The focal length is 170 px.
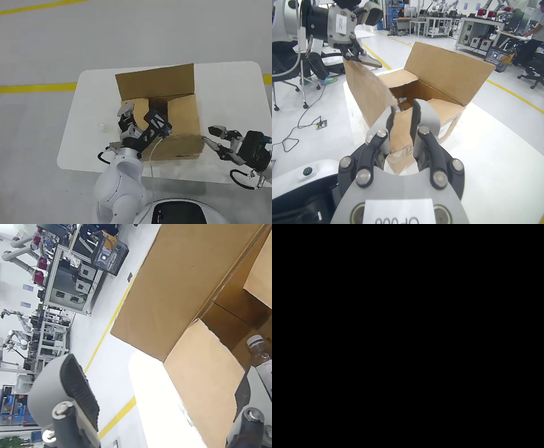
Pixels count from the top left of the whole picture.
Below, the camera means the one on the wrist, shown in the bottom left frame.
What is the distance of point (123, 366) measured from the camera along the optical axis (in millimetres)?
2111

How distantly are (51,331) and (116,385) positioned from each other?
335.1cm

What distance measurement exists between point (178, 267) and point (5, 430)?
6.343 metres

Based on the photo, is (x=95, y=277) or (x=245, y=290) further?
(x=95, y=277)

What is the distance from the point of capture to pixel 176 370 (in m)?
0.296

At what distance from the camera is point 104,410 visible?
2334mm

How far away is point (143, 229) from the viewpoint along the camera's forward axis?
241.2 centimetres

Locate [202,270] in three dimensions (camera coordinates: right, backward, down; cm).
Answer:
(10.0, -25.1, -10.0)

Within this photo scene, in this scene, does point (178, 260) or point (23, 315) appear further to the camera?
point (23, 315)

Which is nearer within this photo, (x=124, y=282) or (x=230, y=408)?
(x=230, y=408)

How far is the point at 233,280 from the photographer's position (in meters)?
0.248

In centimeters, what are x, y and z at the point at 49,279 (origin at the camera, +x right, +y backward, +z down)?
(-149.6, -323.3, -97.1)

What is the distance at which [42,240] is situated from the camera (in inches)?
123.40

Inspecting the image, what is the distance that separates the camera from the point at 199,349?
257mm

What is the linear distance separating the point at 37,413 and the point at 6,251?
13.117 ft

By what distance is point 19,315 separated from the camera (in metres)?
4.803

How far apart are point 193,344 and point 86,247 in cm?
304.6
